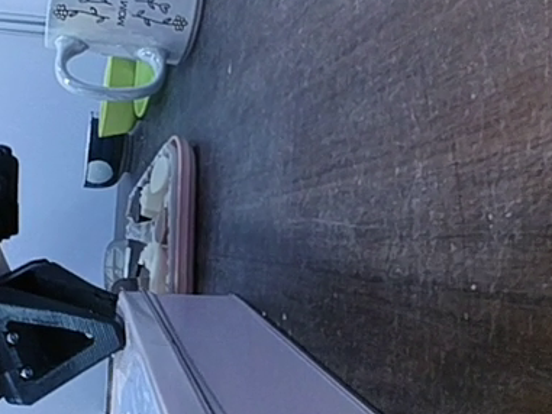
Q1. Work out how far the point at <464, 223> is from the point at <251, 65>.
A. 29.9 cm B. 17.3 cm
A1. B

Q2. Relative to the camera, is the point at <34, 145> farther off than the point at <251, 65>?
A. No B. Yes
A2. B

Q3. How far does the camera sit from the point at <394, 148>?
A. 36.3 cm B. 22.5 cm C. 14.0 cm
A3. C

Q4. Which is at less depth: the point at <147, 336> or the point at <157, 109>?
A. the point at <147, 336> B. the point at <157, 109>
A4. A

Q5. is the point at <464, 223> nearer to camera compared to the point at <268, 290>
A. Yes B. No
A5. A

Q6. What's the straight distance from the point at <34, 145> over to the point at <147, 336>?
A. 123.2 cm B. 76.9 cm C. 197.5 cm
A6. B

